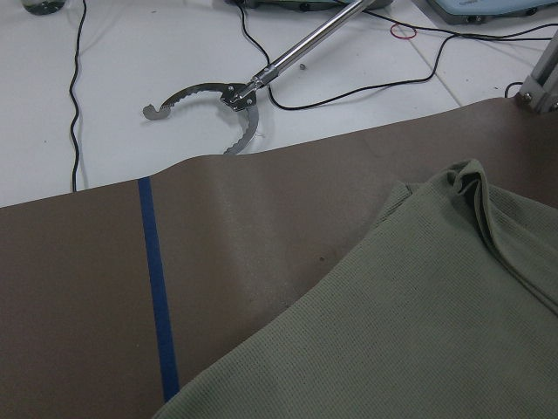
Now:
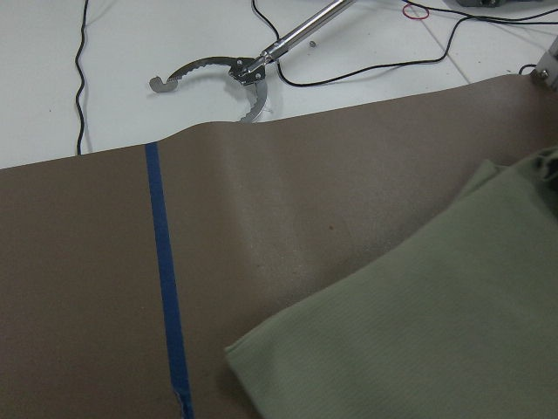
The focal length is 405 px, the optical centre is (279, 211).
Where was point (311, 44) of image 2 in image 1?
[301, 66]
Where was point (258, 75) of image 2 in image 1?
[249, 101]
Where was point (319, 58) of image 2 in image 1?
[309, 80]
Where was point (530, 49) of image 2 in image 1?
[517, 65]
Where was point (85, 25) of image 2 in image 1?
[79, 54]
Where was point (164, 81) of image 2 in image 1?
[157, 109]
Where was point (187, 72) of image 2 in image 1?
[180, 99]
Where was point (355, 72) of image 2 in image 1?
[345, 93]
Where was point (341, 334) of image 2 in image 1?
[333, 368]
